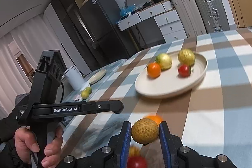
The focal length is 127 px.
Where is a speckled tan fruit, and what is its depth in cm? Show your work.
Position in the image: (144, 131)
Edges: (140, 119), (150, 143)
Size in the image = √((150 - 140)² + (143 - 119)²) = 26 px
True size ≈ 2.5 cm
Depth = focal length × true size / size in the image = 127 × 2.5 / 26 = 12.2 cm
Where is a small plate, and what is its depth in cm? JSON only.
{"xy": [97, 77], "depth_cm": 100.4}
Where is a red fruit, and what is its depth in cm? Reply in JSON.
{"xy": [137, 165], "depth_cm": 15.3}
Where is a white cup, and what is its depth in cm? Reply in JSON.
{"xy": [75, 80], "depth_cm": 109.1}
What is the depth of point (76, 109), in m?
0.166
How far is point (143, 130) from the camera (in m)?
0.113
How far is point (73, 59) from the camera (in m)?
2.998
